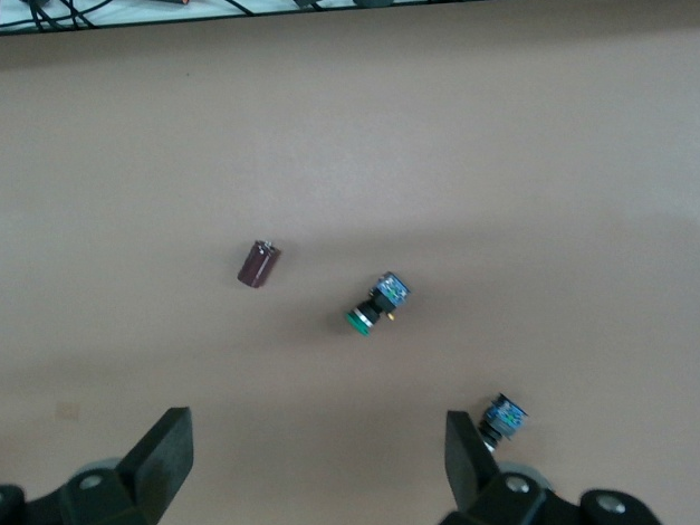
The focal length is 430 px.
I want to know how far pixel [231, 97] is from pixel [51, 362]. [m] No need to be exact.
0.40 m
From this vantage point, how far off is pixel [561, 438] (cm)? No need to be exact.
57 cm
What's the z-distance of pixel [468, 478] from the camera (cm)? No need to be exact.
12 cm
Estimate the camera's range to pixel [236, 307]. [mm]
538 mm
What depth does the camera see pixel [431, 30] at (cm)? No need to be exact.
50 cm
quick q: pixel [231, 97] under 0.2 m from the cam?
no
